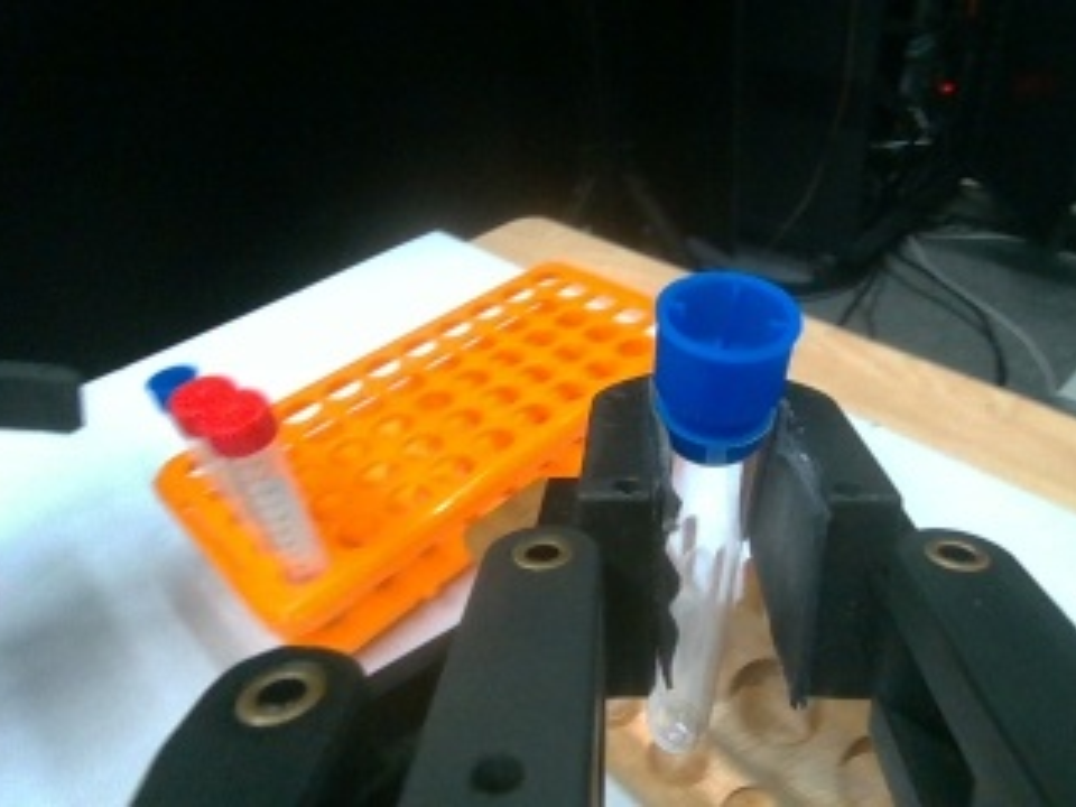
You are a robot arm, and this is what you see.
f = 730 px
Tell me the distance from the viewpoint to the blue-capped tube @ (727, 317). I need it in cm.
The depth is 7.2cm.
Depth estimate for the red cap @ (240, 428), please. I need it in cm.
The camera is 21.4cm from the red cap @ (240, 428).
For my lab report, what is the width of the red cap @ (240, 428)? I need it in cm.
Roughly 2.0cm.
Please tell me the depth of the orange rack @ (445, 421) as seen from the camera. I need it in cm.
I'd estimate 33.3cm.
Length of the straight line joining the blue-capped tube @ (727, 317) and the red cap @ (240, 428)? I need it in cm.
Approximately 19.0cm.
